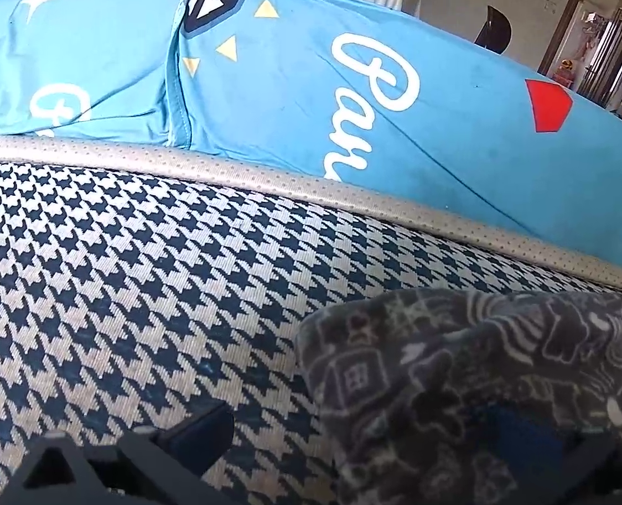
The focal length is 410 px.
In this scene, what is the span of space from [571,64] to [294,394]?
505.2 cm

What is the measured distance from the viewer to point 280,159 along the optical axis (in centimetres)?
35.7

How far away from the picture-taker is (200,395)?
19.0cm

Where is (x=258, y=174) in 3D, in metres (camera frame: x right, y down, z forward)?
(-0.044, -0.065, 0.337)

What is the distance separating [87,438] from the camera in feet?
0.521

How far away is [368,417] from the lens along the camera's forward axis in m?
0.139

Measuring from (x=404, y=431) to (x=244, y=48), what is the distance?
12.60 inches

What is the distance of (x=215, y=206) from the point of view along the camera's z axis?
1.014 feet

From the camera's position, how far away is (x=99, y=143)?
1.093 feet

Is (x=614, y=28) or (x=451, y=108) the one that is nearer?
(x=451, y=108)

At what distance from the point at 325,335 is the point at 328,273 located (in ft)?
0.328

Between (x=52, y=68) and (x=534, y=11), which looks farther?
(x=534, y=11)

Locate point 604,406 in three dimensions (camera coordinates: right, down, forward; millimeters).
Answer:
(142, 72, 153)

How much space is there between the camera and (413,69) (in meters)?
0.329

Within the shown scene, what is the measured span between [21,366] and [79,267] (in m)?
0.076

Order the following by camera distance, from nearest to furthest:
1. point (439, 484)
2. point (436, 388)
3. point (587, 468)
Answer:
point (587, 468)
point (439, 484)
point (436, 388)

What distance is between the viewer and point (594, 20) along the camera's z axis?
10.435 ft
